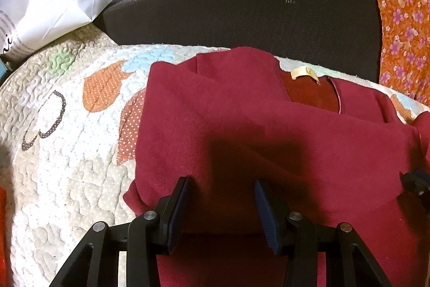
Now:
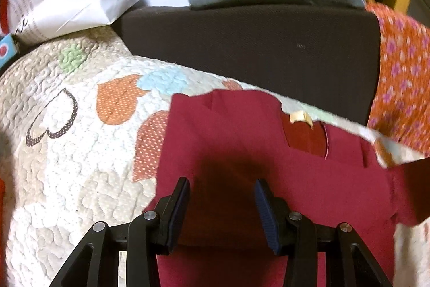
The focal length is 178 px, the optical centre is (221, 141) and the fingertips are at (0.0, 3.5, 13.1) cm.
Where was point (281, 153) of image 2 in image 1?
[286, 111]
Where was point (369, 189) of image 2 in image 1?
[394, 147]
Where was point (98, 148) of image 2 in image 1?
[83, 137]
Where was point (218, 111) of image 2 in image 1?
[205, 75]
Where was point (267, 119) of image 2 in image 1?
[265, 78]
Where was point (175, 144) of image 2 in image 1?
[157, 116]
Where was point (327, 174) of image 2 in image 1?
[344, 132]
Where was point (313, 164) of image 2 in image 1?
[326, 122]
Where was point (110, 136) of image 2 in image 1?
[95, 123]
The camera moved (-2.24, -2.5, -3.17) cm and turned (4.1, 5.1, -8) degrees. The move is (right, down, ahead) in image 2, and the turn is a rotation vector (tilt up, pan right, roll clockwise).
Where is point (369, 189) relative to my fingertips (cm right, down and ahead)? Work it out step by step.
Match in image 1: (394, 147)
Lens distortion: too large to triangulate
Depth ≈ 18.8 cm
Right of the camera ≈ 22.0 cm
Down from the camera ≈ 7.1 cm
Offset = (right, down, depth) - fingertips = (22.0, 7.1, 18.8) - (0.0, 3.5, 13.1) = (22.0, 3.6, 5.7) cm
Would closing now pinch that exact spot? no
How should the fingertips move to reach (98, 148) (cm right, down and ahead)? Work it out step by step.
Match in image 1: (83, 137)
Lens distortion: too large to triangulate
Depth ≈ 17.9 cm
Right of the camera ≈ -15.1 cm
Down from the camera ≈ 0.9 cm
Offset = (right, down, depth) - fingertips = (-15.1, 0.9, 17.9) - (0.0, 3.5, 13.1) = (-15.1, -2.6, 4.8) cm
Would closing now pinch that exact spot? no
